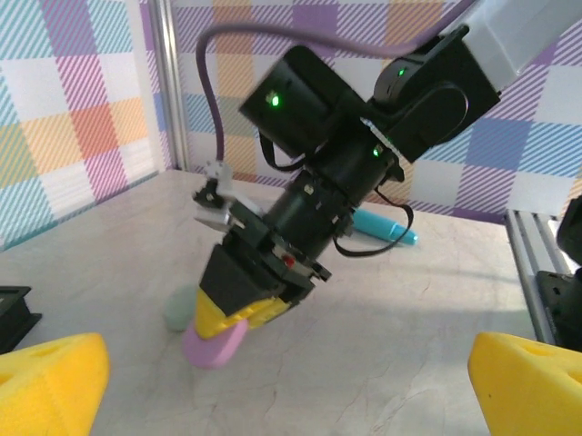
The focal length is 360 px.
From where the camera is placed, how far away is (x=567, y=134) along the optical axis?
58.7 centimetres

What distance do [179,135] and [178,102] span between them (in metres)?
0.078

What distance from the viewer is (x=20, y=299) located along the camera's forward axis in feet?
1.230

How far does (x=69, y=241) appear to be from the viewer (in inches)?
22.01

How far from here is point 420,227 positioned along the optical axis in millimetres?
606

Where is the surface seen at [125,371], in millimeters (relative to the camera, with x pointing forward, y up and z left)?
(344, -148, 156)

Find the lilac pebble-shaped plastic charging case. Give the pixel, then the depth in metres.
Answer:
(214,343), 0.290 metres

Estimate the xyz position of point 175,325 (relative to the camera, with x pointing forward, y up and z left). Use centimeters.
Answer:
(38.4, -11.5, 11.9)

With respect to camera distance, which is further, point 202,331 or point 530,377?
point 202,331

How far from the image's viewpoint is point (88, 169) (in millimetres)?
679

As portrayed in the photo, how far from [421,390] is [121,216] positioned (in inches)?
21.37

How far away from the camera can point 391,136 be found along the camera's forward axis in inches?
9.51

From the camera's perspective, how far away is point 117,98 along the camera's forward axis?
715 mm

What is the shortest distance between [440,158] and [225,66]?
487 mm

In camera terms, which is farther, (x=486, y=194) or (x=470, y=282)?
(x=486, y=194)

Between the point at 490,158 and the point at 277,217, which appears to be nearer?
the point at 277,217

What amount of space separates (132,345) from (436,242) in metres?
0.451

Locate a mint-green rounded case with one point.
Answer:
(179, 310)

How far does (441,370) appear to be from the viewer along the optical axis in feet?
1.143
